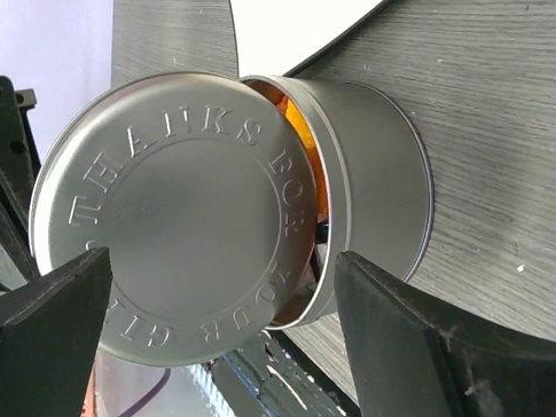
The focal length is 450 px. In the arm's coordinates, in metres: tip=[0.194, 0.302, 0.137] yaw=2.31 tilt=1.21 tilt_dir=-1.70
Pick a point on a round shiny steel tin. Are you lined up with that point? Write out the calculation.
Round shiny steel tin: at (181, 172)
Spot straight below the gripper: (452, 232)
Gap right in the picture ≈ -0.039 m
Gap up in the picture ≈ 0.029 m
Picture right, in the arm's axes = (cos(yaw), sin(yaw)) = (cos(2.31), sin(2.31)) = (-0.674, 0.739)
Picture up, in the arm's axes = (-sin(yaw), cos(yaw)) = (-0.739, -0.674)
Move = gap right * picture right + gap up * picture up = -0.039 * (-0.674, 0.739) + 0.029 * (-0.739, -0.674) = (0.005, -0.048) m
New position = tip + move = (0.194, 0.302) + (0.005, -0.048) = (0.199, 0.254) m
Distance to move = sqrt(0.005^2 + (-0.048)^2) = 0.048 m
Lined up (within 0.02 m)? 0.048 >= 0.02, so no
